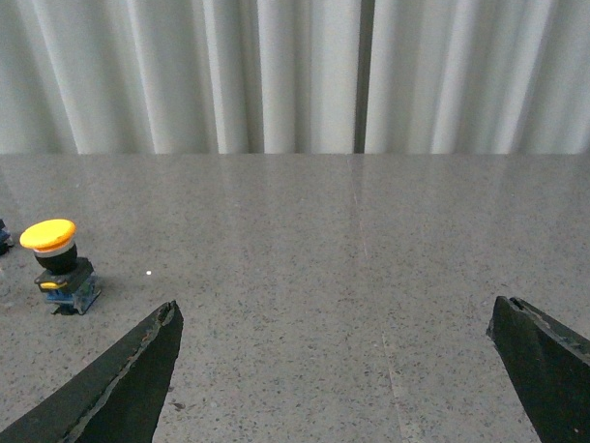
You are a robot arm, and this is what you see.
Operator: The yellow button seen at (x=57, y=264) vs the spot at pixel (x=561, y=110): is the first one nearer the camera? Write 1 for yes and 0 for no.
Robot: 1
